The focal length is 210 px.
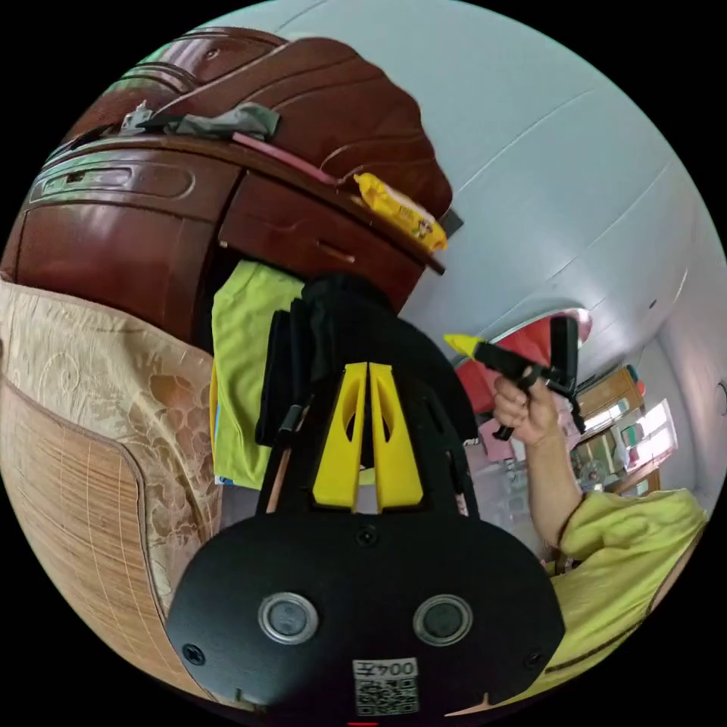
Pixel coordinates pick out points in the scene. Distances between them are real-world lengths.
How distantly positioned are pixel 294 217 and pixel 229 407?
0.950 feet

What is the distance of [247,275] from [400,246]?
28.5 cm

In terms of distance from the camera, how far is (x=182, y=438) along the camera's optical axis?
249 mm

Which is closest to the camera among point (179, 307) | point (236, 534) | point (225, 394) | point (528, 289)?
point (236, 534)

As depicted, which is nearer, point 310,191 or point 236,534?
point 236,534

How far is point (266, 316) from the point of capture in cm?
27.6

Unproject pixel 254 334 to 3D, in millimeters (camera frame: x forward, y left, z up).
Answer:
(257, 146, 47)

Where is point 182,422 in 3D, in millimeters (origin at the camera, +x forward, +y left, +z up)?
(258, 287, -81)

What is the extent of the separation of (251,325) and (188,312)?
129mm

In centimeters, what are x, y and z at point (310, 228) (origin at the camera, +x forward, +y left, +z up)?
(29.7, 8.8, 23.0)

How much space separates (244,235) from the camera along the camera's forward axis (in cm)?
25.2

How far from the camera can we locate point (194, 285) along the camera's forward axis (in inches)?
10.12

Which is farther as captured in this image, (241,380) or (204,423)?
(204,423)

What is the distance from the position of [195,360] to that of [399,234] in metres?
0.444

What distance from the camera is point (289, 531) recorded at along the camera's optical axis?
0.046m

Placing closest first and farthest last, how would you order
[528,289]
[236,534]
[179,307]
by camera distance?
[236,534] < [179,307] < [528,289]

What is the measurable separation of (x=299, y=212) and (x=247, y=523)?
1.226ft

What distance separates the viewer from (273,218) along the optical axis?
25.8cm

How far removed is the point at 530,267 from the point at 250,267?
2.816 feet

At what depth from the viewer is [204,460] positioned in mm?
274

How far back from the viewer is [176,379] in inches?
10.58

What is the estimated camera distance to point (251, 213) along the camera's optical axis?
240 millimetres
